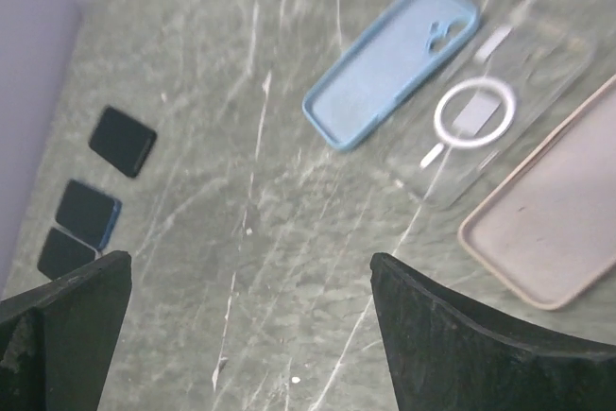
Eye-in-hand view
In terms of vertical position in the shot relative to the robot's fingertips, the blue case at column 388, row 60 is further up.
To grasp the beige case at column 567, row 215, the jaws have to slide right.
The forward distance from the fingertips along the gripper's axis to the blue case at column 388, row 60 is 25.0 centimeters.
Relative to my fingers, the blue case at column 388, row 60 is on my right.
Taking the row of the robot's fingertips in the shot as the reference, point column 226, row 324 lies below it.
